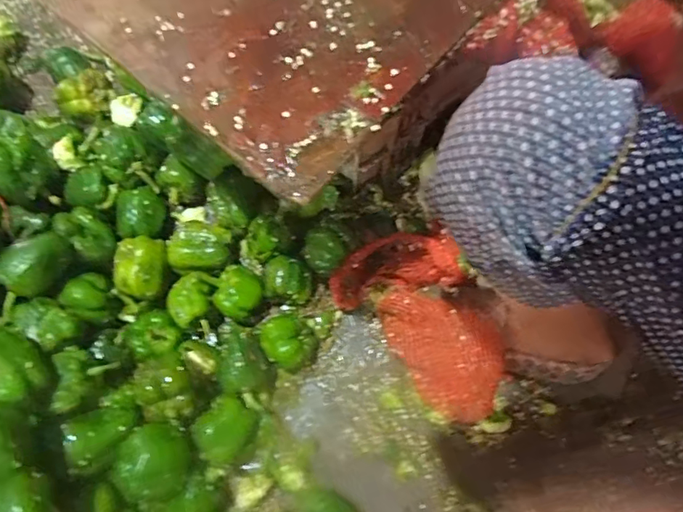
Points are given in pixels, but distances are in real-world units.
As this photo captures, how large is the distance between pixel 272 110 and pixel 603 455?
0.564 m

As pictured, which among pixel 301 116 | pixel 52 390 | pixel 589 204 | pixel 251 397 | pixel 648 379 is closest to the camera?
pixel 589 204

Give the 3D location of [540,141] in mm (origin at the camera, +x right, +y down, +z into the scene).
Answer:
(106, -61, 265)

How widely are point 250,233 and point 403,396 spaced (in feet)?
0.934

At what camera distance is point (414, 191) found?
0.707 m

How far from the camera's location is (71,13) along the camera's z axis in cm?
41.2

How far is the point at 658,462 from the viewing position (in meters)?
0.609

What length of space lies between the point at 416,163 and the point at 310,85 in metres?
0.347

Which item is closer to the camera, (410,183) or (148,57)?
(148,57)

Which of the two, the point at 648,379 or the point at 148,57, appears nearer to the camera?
the point at 148,57

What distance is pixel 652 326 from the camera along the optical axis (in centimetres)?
31.1

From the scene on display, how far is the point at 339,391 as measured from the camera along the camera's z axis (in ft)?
2.032

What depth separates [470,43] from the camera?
0.412 meters

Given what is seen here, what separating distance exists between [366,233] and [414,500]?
0.337m

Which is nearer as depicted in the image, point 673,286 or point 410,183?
point 673,286

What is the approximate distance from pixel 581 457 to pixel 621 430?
0.062 metres

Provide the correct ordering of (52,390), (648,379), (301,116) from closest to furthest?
(301,116) → (52,390) → (648,379)

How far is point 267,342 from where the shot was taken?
578mm

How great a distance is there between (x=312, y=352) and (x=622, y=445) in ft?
1.301

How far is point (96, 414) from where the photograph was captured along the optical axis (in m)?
0.527

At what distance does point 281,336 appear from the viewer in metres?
0.581

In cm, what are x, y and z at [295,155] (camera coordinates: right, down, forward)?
(-3.5, -7.6, 37.4)

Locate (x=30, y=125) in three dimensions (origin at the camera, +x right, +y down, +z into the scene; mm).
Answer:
(-457, -192, 716)
